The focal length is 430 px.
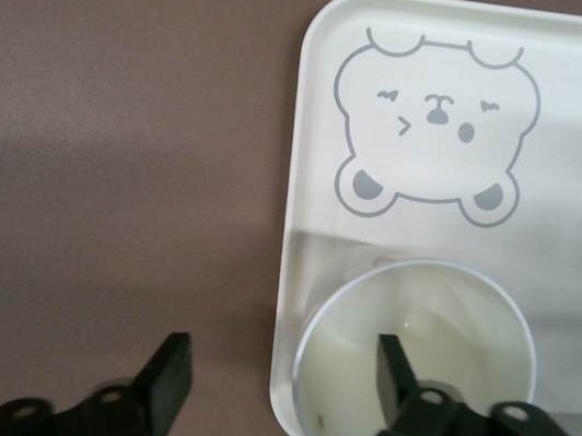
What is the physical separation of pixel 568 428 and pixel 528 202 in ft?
0.411

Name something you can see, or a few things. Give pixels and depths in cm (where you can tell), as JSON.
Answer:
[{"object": "bear tray", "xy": [570, 104], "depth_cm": 20.1}, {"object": "cup", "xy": [414, 354]}]

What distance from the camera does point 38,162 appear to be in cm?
20.4

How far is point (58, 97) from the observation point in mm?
201

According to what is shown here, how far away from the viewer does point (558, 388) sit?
22.0cm

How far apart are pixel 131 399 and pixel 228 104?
135 millimetres

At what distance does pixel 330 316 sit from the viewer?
0.682 ft

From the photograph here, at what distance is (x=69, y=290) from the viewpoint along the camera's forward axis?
21.1 cm

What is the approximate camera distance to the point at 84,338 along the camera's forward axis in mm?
214

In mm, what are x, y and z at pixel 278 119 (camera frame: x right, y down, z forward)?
(-6, -48, 204)

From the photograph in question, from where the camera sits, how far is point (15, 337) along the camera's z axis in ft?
0.699

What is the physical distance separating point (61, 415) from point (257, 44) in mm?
165

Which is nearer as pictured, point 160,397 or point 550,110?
point 160,397

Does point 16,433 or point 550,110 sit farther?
point 550,110

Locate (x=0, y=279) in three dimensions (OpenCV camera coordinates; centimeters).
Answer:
(-14.0, 2.9, 21.0)

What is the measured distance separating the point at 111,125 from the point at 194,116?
0.129 feet

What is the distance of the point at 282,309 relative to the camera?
20.4 centimetres

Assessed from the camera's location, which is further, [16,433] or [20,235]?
[20,235]
